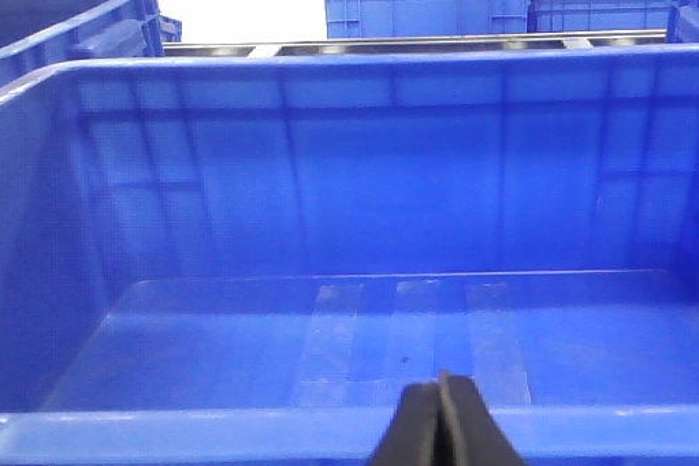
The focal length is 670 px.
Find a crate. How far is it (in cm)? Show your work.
Position in the image: (463, 3)
Edge pixels: (326, 9), (527, 3)
Size in pixels = √((527 - 326)² + (9 - 3)²) = 201 px
Physical size ≈ 35.9 cm
Distance = focal length · physical size / size in pixels = 670 · 35.9 / 201 = 119.7 cm
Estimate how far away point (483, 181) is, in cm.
43.6
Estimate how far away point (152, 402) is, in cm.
37.6
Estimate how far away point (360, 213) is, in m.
0.449
